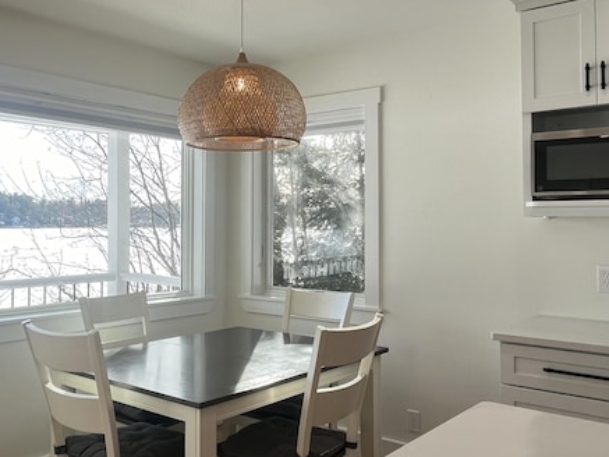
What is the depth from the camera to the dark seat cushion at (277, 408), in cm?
284.4
